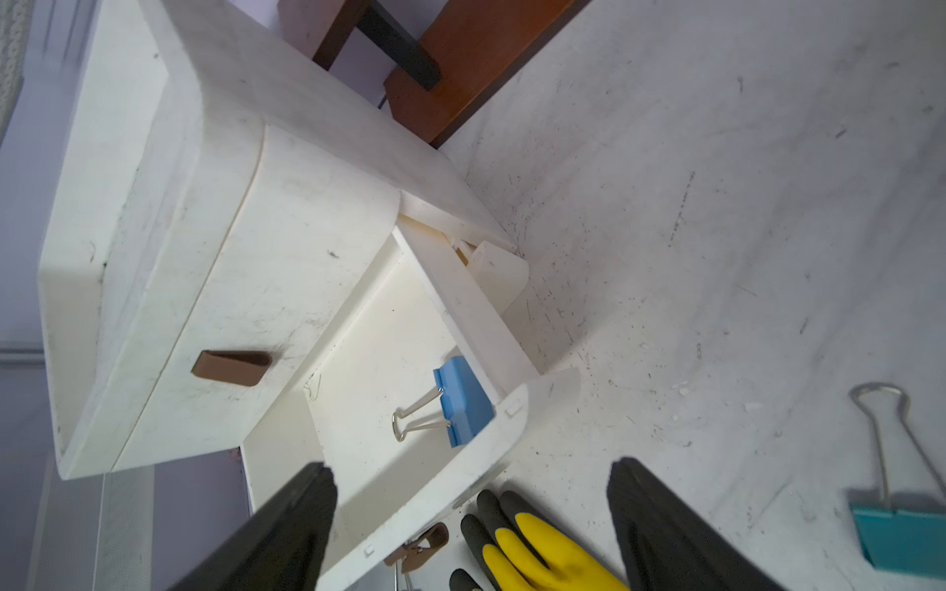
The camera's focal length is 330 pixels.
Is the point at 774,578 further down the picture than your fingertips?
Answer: yes
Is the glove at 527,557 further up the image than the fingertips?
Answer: no
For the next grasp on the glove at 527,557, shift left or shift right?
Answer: right
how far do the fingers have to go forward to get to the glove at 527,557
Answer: approximately 7.9 centimeters
